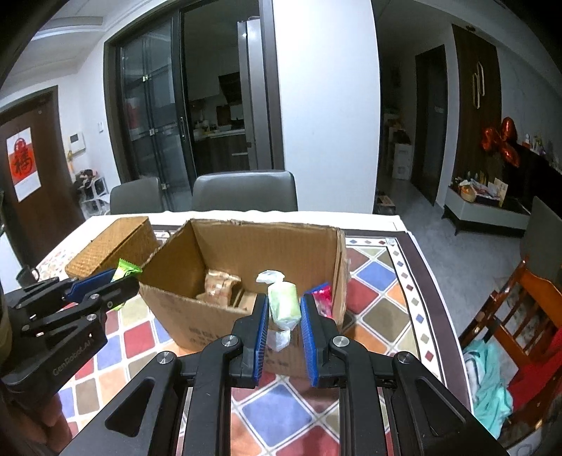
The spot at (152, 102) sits 1.23 meters from the camera.
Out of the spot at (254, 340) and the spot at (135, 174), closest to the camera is the spot at (254, 340).
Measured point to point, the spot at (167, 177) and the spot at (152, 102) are 0.69 meters apart.
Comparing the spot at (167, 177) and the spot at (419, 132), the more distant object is the spot at (419, 132).
